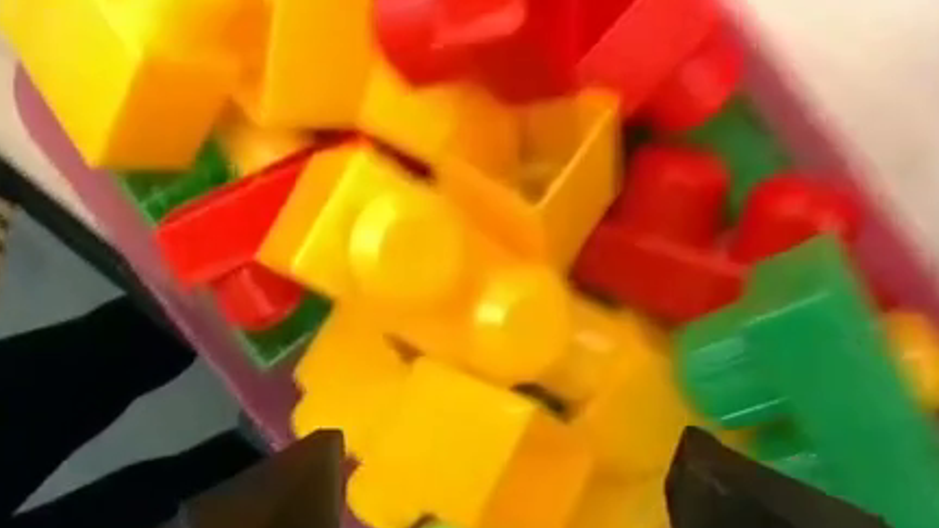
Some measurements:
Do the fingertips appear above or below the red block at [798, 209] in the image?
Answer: below
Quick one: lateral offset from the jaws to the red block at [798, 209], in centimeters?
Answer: right by 7.3
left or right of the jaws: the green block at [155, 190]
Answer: left
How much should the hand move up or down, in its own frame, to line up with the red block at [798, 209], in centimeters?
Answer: up by 2.5
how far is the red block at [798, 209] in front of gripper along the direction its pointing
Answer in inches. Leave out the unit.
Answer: 2.7
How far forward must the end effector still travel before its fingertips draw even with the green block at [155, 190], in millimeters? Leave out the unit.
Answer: 121
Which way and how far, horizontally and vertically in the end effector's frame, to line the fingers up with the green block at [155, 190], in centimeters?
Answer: left by 10.0 and up by 2.1
